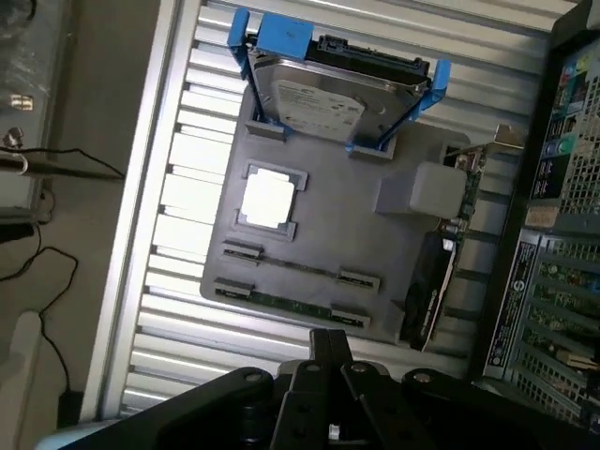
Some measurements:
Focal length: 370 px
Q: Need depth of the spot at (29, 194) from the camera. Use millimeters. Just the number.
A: 1070
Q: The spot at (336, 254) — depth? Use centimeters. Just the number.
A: 34.7
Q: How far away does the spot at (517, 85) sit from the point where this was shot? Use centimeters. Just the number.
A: 34.9
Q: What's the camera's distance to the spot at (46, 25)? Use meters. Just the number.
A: 1.063
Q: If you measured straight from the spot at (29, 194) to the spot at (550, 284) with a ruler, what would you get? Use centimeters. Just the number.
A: 126.9
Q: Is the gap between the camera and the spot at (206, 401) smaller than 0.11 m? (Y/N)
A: Y.
